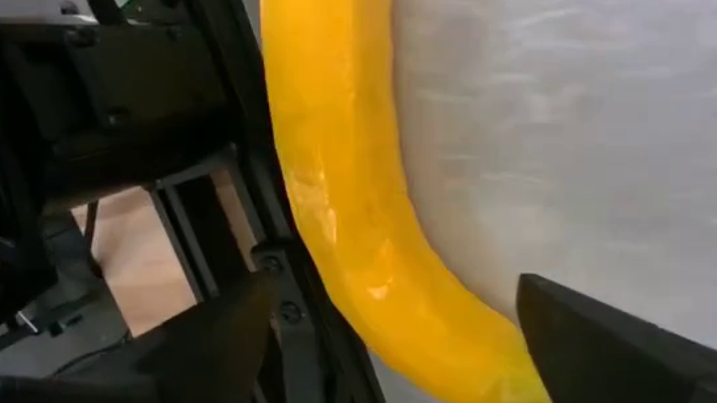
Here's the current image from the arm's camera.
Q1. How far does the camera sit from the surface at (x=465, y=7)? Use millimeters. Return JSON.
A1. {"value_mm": 120}

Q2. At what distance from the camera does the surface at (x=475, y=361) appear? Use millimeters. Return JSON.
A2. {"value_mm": 125}

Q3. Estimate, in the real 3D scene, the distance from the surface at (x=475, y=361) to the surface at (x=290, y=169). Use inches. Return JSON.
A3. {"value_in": 3.1}

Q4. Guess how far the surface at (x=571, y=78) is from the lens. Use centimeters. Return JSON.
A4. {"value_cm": 11.4}

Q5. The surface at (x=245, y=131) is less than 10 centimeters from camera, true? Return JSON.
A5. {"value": false}

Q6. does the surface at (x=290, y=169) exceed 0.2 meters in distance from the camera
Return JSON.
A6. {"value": false}

